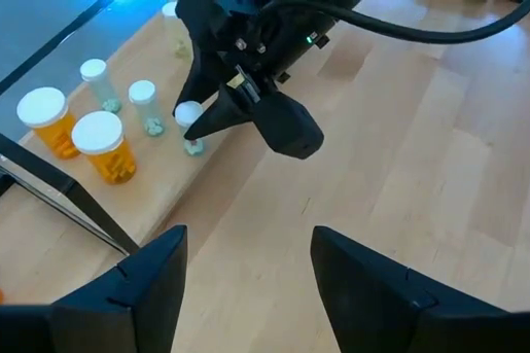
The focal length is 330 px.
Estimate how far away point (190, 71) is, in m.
0.30
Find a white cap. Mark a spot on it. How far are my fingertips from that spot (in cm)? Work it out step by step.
Where the fingertips would meet: at (250, 246), depth ≈ 11.0 cm
White cap: at (43, 103), depth ≈ 31.7 cm
Ahead = object depth − fingertip depth = 31.7 − 11.0 = 20.7 cm
Right of the fingertips ≈ -17.8 cm
Down from the fingertips ≈ -10.0 cm
Total distance = √(ahead² + right² + down²) = √(20.7² + (-17.8)² + (-10.0)²) = 29.1 cm
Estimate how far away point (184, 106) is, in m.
0.31
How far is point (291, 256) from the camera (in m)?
0.35
